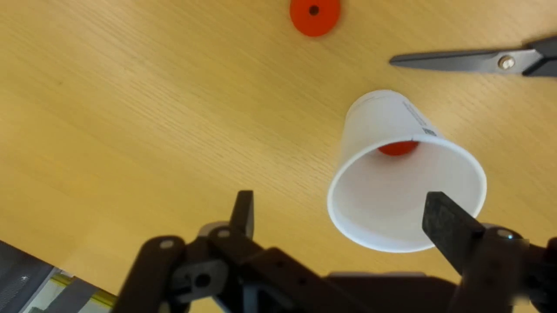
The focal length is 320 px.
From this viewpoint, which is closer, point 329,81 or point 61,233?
point 329,81

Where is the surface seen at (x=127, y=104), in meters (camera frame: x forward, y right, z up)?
(0.306, -0.146, 0.052)

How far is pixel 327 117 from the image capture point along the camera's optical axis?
28.5cm

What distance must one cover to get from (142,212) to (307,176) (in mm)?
206

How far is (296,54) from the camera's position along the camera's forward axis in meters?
0.26

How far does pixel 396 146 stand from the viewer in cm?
28.3

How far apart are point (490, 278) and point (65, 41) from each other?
1.117 feet

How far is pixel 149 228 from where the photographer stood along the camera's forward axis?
39.5 cm

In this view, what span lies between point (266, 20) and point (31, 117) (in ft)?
0.88

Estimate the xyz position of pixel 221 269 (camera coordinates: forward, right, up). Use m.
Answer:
(0.113, -0.021, -0.039)

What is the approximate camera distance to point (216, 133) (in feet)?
1.02

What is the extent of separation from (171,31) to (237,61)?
59 millimetres

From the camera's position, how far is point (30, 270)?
49.3 centimetres

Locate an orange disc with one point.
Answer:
[398,148]

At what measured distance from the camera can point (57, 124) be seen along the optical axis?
1.085 feet

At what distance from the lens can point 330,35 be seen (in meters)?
0.25

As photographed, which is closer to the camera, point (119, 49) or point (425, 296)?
point (425, 296)

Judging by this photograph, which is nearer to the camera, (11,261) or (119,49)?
(119,49)
